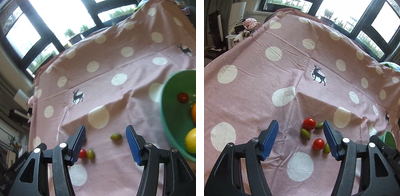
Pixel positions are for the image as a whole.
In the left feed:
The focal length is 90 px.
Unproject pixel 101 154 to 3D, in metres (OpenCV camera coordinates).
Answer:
(0.007, 0.141, 0.201)

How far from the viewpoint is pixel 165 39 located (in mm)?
311

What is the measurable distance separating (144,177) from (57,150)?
72 mm

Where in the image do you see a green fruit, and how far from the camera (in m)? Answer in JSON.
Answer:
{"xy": [115, 136], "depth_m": 0.202}

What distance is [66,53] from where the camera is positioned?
522 millimetres

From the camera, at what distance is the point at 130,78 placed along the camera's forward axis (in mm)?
323

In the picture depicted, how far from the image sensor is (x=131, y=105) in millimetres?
219

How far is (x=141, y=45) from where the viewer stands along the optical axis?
38.5cm

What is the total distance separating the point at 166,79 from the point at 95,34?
48.9 centimetres

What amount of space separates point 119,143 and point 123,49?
1.417 ft

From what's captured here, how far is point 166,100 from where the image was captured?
15.0cm

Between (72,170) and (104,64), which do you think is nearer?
(72,170)

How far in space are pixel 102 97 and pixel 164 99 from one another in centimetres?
21.7

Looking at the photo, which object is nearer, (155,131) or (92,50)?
(155,131)

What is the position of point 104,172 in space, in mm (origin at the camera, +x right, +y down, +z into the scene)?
(11, 171, 166)

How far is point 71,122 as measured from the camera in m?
0.297

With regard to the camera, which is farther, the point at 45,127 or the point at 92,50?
the point at 92,50

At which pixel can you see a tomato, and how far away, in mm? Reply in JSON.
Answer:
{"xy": [82, 153], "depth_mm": 211}

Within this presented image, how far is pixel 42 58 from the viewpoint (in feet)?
3.398

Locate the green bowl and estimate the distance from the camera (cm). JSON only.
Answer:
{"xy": [174, 120], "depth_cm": 14.4}
